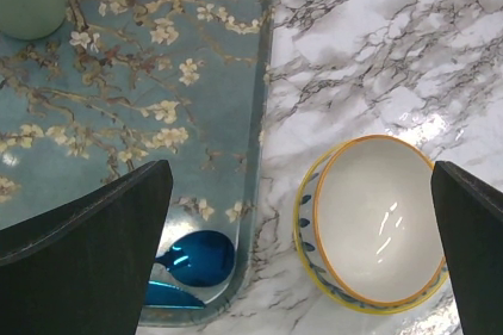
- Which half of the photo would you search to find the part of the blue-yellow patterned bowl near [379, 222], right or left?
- Right.
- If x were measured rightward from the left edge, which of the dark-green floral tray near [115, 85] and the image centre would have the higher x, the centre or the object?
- The centre.
